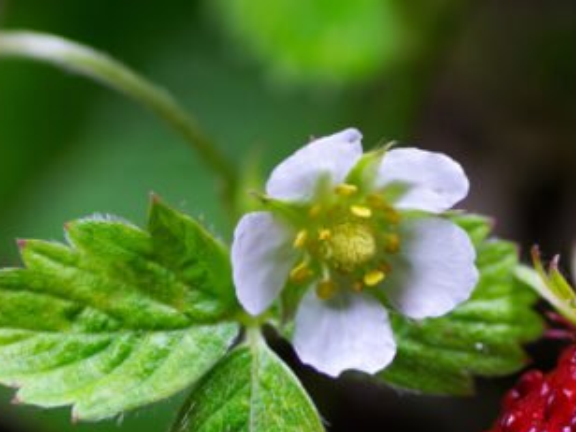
In reality, the white flower seen at [356, 247] is 0.4 inches wide.
The white flower seen at [356, 247] is at a depth of 4.0 inches.
The camera sees the plant stem seen at [101, 75] at a depth of 4.6 inches.
